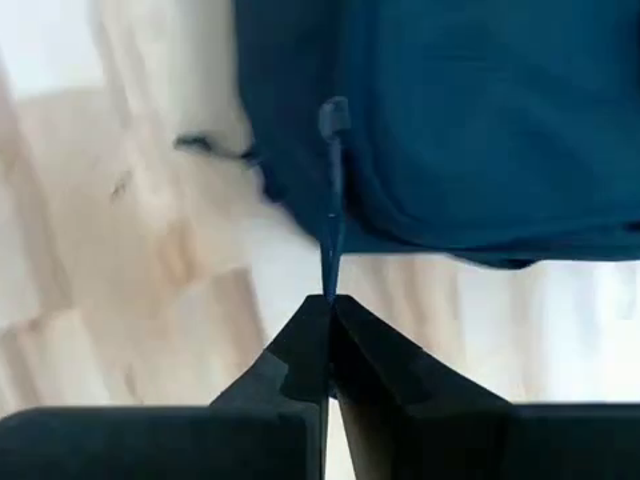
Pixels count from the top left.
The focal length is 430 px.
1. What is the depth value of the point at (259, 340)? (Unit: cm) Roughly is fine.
About 25 centimeters from the camera.
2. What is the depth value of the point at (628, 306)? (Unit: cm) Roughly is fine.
About 36 centimeters from the camera.
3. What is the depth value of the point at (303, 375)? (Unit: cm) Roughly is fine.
About 7 centimeters from the camera.
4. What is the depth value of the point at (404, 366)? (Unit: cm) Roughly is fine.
About 7 centimeters from the camera.
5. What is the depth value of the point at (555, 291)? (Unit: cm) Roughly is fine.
About 33 centimeters from the camera.
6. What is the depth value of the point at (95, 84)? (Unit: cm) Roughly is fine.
About 20 centimeters from the camera.
